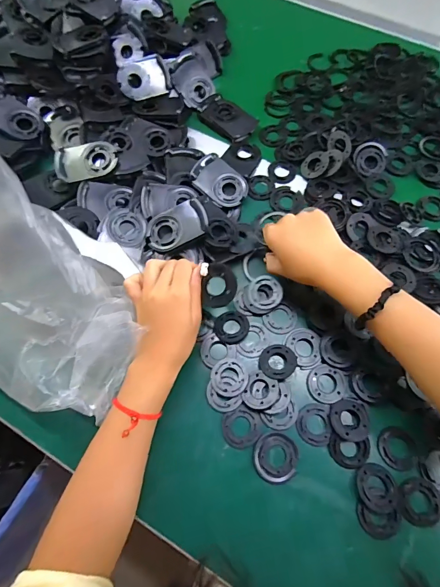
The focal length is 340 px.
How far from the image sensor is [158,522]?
367mm

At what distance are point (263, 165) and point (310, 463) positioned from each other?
1.365ft

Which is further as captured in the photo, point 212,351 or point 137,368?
point 212,351

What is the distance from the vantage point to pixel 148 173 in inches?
19.52

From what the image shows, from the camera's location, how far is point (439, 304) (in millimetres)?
421

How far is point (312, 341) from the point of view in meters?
0.427

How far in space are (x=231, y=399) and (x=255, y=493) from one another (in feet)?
0.328

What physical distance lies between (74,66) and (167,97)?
0.473 feet

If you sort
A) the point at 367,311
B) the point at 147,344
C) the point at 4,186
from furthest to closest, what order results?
the point at 147,344
the point at 367,311
the point at 4,186

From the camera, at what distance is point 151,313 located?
0.364m

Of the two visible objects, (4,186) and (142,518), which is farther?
(142,518)

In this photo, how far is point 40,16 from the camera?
0.537m

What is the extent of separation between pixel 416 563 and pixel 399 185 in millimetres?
464

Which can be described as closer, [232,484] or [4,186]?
[4,186]

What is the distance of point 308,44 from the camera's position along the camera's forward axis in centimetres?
64.5

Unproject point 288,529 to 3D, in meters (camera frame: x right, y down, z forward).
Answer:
(0.072, 0.245, 0.367)

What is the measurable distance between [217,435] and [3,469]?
63.1cm

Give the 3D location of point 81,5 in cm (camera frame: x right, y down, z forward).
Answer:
(-22.2, -46.4, 53.9)

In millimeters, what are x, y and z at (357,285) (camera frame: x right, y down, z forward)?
(138, -9, 337)

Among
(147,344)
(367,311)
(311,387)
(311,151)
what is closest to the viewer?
(367,311)

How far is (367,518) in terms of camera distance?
35.7 centimetres

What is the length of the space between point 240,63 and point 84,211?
1.457ft

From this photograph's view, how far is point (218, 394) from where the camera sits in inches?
16.10
